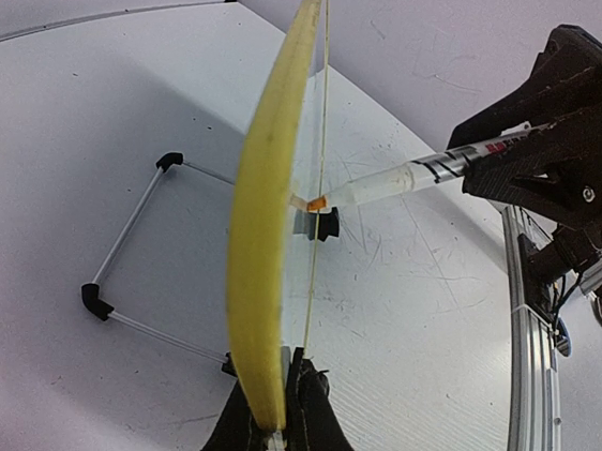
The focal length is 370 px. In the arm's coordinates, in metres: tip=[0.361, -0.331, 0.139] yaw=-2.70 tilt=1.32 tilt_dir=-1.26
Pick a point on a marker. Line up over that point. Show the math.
Marker: at (440, 167)
Spot straight below the gripper: (173, 432)
Error right in the picture: about 0.035 m
Error up in the picture: about 0.056 m
Picture right, in the arm's axes = (cos(yaw), sin(yaw)) = (cos(-2.70), sin(-2.70)) = (-0.904, -0.427)
Picture up, in the arm's axes = (-sin(yaw), cos(yaw)) = (0.427, -0.904)
Move = error right * picture right + error up * picture up = 0.035 * (-0.904, -0.427) + 0.056 * (0.427, -0.904) = (-0.008, -0.066) m
New position = tip + move = (0.361, -0.331) + (-0.008, -0.066) = (0.353, -0.397) m
Length of the move = sqrt((-0.008)^2 + (-0.066)^2) = 0.066 m
Lined up before the move (within 0.02 m)? 0.066 >= 0.02, so no
